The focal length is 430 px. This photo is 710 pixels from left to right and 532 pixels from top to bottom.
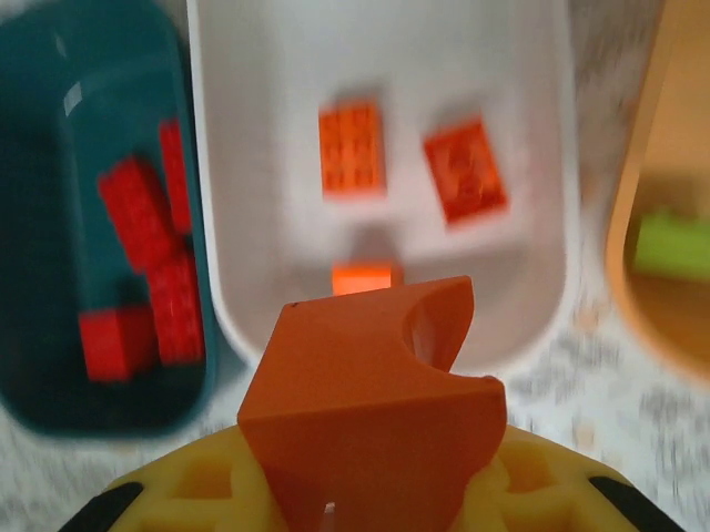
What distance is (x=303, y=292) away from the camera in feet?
0.85

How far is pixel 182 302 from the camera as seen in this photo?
267 millimetres

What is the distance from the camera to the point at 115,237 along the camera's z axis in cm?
30.2

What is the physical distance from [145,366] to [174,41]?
0.20 meters

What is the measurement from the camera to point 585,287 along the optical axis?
221 millimetres

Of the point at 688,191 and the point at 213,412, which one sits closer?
the point at 688,191

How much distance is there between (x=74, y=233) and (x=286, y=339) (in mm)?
299

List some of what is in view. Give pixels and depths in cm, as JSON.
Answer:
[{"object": "orange lego", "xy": [372, 410], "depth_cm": 5.8}, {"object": "green lego", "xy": [671, 244], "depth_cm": 18.0}, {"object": "white bowl", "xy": [255, 222], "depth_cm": 23.6}, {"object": "orange bowl", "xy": [638, 166], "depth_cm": 15.6}, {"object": "teal bowl", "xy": [67, 166], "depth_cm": 30.7}]

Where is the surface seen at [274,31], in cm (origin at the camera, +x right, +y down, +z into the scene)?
(-4.9, -13.8, 25.3)

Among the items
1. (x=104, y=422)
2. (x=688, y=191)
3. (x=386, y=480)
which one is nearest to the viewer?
(x=386, y=480)

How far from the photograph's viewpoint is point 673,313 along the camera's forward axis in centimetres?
20.0

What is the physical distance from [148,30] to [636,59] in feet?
0.86

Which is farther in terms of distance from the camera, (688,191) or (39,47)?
(39,47)

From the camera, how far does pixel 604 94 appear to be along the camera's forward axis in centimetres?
21.4

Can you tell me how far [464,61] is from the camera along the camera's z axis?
229mm

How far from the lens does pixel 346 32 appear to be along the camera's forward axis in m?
0.25

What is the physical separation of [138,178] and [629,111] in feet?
0.92

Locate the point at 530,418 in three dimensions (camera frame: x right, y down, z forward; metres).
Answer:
(0.093, 0.082, 0.231)
